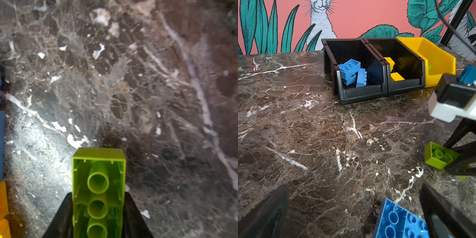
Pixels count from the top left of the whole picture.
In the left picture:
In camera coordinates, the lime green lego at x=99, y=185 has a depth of 3 inches.
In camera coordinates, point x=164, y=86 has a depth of 5 inches.
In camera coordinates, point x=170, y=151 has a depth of 5 inches.
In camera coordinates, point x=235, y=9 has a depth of 5 inches.
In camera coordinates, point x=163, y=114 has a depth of 5 inches.
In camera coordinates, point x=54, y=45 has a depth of 4 inches.
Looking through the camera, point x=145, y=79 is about 5 inches away.
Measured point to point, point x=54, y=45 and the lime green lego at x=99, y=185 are 4 inches apart.
